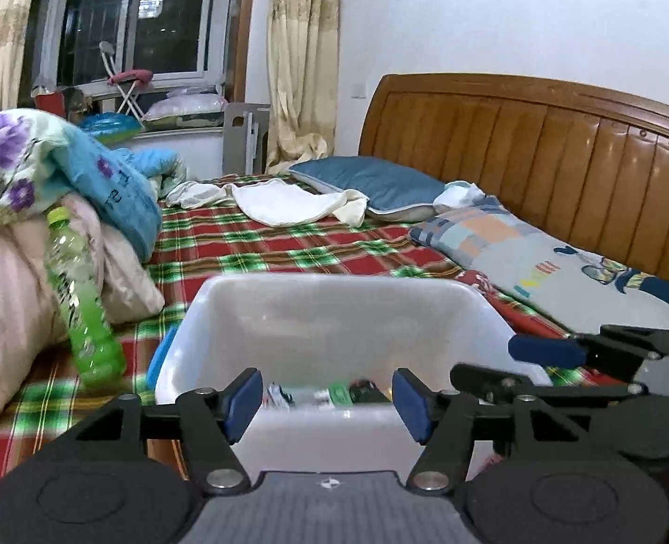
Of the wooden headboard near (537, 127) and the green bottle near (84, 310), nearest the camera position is the green bottle.
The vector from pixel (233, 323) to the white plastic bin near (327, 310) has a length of 93 millimeters.
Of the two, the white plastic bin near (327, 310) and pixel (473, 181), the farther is pixel (473, 181).
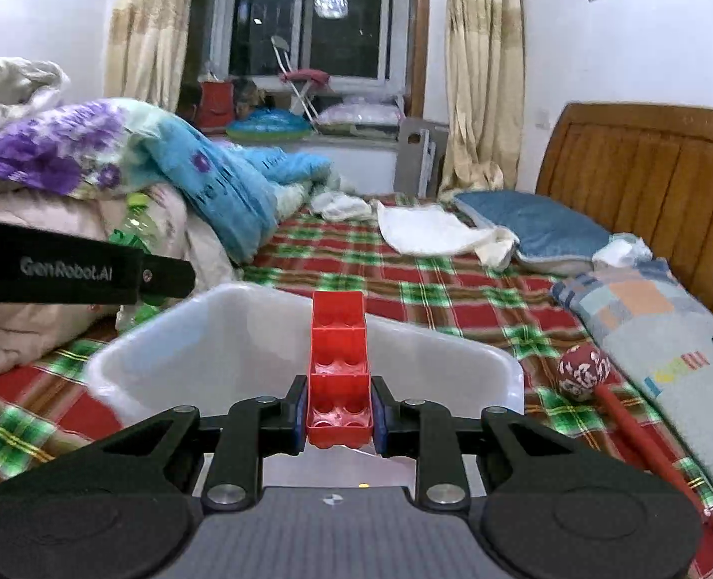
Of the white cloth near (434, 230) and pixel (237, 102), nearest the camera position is the white cloth near (434, 230).
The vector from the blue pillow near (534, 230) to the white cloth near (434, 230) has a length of 271 millimeters.
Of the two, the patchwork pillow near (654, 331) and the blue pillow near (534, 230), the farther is the blue pillow.
